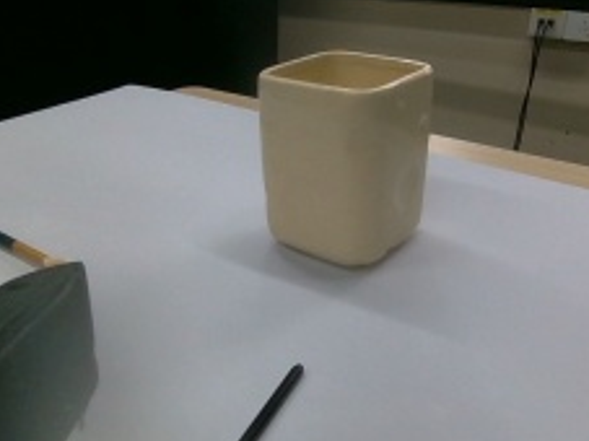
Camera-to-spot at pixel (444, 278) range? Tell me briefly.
The spot at pixel (444, 278) sits 0.329 m from the camera.
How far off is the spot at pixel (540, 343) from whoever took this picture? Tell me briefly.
The depth of the spot at pixel (540, 343) is 0.275 m.
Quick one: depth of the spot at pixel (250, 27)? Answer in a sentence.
Relative to the camera, the spot at pixel (250, 27) sits at a depth of 1.453 m.
